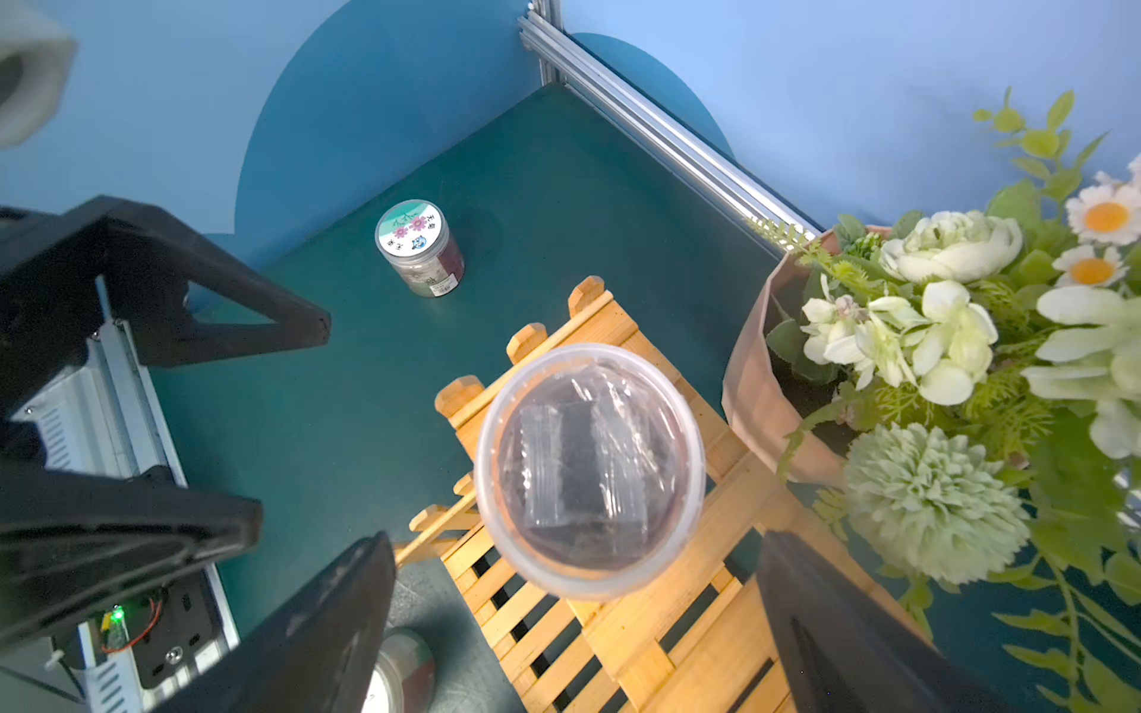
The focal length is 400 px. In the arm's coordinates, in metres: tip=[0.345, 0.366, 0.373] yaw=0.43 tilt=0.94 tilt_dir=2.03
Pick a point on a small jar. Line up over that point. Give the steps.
Small jar: at (419, 247)
Going straight down, the gripper lands at: (587, 556)
Error right in the image ≈ -0.192 m
Error up in the image ≈ 0.298 m
Image right, in the arm's axes = (cos(yaw), sin(yaw)) = (cos(0.43), sin(0.43)) = (0.909, 0.417)
Image up, in the arm's axes = (-sin(yaw), cos(yaw)) = (-0.417, 0.909)
Move = error right × image right + error up × image up = -0.192 × (0.909, 0.417) + 0.298 × (-0.417, 0.909) = (-0.299, 0.191) m
Goal = tip + move = (0.345, 0.366) + (-0.299, 0.191) = (0.046, 0.557) m
Distance to move = √((-0.299)² + 0.191²) = 0.355 m
Lined up before the move (within 0.02 m)? 0.355 ≥ 0.02, so no
